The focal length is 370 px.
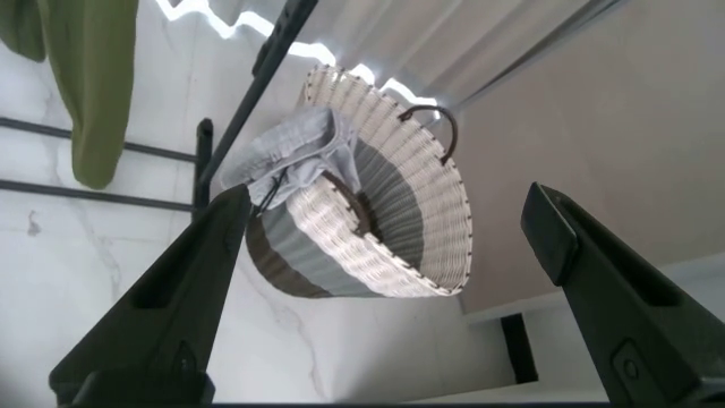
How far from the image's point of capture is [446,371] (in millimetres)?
1190

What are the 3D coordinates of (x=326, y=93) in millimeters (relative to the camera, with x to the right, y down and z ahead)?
(-70, -242, 814)

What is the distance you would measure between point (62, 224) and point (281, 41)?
0.612 m

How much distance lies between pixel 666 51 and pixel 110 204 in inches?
57.76

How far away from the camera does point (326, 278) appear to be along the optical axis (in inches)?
32.19

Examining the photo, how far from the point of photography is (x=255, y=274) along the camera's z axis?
37.55 inches

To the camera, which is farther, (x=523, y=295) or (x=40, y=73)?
(x=523, y=295)

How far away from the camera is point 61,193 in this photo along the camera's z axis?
2.544ft

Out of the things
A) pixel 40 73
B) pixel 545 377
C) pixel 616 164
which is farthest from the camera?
pixel 545 377

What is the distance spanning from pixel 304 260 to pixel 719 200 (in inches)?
39.33

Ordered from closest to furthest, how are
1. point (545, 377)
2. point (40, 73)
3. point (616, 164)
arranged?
point (40, 73) → point (616, 164) → point (545, 377)

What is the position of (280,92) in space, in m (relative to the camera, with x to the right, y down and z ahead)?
(-0.262, -0.371, 1.236)

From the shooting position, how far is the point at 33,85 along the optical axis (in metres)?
0.828

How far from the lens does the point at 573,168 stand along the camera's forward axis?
113.4 cm

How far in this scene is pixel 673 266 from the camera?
0.908m

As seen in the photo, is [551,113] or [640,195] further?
[551,113]

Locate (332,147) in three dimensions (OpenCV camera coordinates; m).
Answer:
(-0.041, -0.087, 0.586)

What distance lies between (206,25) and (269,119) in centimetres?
36.1

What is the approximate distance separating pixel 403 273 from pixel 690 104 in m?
0.900

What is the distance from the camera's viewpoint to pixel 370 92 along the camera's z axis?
802mm

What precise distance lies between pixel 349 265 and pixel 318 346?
0.369m

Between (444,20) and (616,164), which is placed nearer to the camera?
(616,164)

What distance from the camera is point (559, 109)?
1.197 meters
